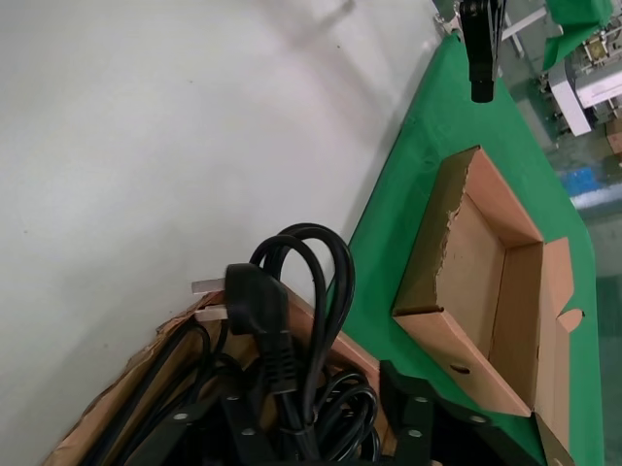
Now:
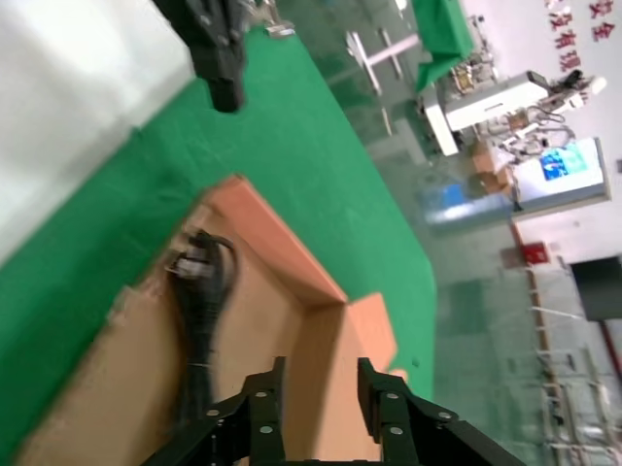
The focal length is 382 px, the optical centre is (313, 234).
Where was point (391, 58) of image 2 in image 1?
[511, 38]
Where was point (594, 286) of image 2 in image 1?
out of view
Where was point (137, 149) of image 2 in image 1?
[413, 131]
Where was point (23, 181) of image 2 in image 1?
[368, 151]
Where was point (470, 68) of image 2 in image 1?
[605, 34]
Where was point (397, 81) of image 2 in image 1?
[518, 60]
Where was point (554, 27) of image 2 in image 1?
out of view
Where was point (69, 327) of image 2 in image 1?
[405, 233]
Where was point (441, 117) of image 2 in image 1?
[571, 94]
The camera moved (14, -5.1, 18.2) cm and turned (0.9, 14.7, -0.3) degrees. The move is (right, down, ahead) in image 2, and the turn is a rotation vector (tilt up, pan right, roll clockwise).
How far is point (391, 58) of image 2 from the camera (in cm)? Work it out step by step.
Match in image 1: (511, 38)
Lens distortion: small
Corrected for the turn = (511, 38) rotated by (-0.9, -14.7, 0.3) degrees = (399, 63)
Parallax in x = 399 − 391 = 8 px, too small to triangulate
Depth by eye ≈ 413.5 cm
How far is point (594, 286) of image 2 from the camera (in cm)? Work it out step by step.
Match in image 1: out of view, so can't triangulate
Depth by eye ≈ 534.4 cm
